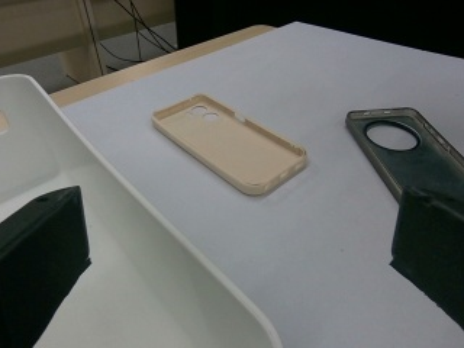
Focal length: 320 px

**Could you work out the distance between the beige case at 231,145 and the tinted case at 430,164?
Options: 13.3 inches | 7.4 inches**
7.4 inches

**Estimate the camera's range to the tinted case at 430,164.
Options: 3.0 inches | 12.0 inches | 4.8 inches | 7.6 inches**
12.0 inches

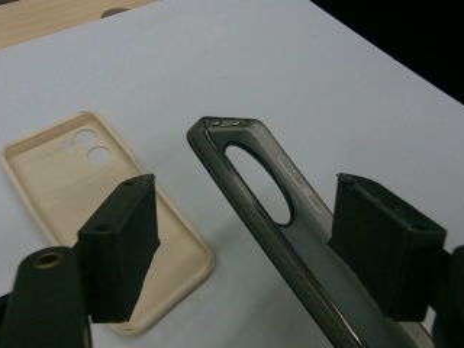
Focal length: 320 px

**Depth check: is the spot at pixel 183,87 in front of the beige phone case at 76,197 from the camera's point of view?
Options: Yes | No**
No

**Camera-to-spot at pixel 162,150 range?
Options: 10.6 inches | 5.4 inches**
10.6 inches

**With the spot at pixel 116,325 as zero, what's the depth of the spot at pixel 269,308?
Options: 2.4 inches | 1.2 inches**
1.2 inches

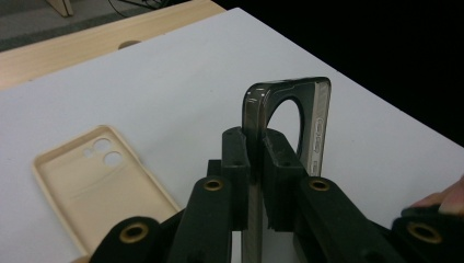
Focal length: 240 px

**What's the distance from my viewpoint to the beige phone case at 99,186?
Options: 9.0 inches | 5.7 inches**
9.0 inches

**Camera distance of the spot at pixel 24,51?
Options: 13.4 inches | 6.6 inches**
13.4 inches

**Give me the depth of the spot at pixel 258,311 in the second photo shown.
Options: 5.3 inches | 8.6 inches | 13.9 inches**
8.6 inches

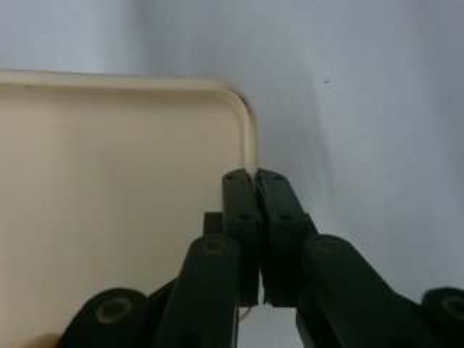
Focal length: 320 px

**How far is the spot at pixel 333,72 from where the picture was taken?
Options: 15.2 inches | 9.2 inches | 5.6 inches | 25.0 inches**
5.6 inches

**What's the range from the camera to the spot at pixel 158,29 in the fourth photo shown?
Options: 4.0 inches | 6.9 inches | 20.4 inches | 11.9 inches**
6.9 inches

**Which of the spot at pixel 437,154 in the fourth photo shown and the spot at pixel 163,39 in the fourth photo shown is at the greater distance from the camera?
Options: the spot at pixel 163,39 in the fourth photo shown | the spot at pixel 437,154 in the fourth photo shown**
the spot at pixel 163,39 in the fourth photo shown

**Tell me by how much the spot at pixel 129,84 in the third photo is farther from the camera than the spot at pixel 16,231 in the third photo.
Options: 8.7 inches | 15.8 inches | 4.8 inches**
4.8 inches

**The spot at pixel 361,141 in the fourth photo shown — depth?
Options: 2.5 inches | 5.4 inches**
5.4 inches

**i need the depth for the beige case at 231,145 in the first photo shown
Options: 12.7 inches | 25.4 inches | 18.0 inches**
12.7 inches

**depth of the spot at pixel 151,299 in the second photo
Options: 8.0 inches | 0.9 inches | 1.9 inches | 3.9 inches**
8.0 inches

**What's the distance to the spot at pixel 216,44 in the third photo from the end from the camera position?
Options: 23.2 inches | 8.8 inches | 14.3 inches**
14.3 inches

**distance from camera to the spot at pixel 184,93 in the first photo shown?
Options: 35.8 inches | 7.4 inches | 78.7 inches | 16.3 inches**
16.3 inches

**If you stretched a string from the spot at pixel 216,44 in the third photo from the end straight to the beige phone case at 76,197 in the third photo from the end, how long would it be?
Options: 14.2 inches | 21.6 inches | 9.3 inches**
9.3 inches

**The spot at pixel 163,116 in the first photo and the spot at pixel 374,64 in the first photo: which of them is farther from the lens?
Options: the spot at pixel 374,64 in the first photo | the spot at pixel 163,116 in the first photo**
the spot at pixel 374,64 in the first photo

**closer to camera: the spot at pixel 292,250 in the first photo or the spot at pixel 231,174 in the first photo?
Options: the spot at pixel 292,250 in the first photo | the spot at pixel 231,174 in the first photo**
the spot at pixel 292,250 in the first photo

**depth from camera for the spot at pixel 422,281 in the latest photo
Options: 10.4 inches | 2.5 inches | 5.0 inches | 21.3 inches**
5.0 inches

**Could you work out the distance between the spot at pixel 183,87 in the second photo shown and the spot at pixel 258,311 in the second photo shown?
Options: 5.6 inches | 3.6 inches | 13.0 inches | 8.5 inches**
8.5 inches

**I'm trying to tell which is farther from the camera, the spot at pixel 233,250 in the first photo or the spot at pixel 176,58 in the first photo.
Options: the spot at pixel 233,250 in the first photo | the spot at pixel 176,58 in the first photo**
the spot at pixel 176,58 in the first photo

